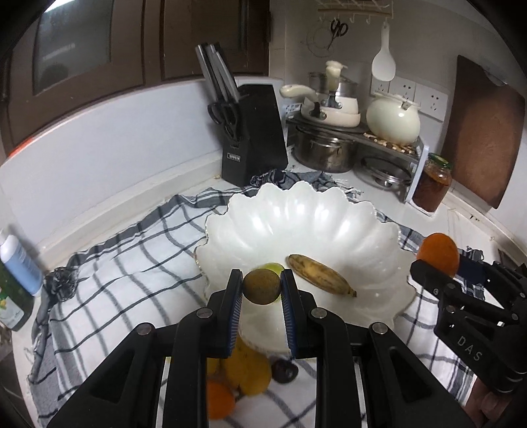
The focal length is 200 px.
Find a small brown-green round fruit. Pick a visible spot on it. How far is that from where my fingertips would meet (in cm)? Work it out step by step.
Where the fingertips would meet: pixel (260, 276), depth: about 13.1 cm
Small brown-green round fruit: pixel (262, 285), depth: about 11.0 cm
Ahead = object depth - fingertip depth = 11.0 - 13.1 = -2.1 cm
Right of the fingertips: about 0.1 cm
Down from the fingertips: about 0.0 cm
Total distance = sqrt(ahead^2 + right^2 + down^2) = sqrt((-2.1)^2 + 0.1^2 + 0.0^2) = 2.1 cm
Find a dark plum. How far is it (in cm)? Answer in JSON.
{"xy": [285, 370], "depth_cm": 16.4}
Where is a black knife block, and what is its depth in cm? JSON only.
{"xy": [250, 132], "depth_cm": 38.3}
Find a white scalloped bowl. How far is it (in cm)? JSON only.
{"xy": [296, 217], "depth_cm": 34.3}
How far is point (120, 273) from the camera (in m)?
0.26
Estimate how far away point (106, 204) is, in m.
0.33
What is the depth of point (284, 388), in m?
0.16
